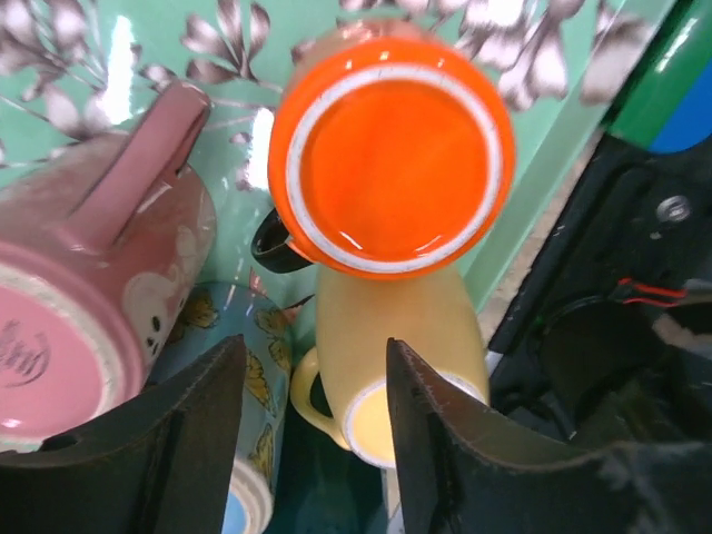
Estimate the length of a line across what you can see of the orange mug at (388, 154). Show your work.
Physical size ≈ 7.9 cm
Opposite edges: (271, 134), (512, 177)
Size in pixels = √((512 - 271)² + (177 - 134)²) = 245 px
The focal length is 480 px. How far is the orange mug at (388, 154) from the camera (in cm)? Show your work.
Depth = focal length × physical size / size in pixels = 480 × 7.9 / 245 = 15.5 cm
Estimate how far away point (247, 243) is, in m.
0.260
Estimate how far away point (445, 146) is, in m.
0.149
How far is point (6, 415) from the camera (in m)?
0.164
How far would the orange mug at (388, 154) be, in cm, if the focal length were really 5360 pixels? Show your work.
Depth = focal length × physical size / size in pixels = 5360 × 7.9 / 245 = 172.8 cm
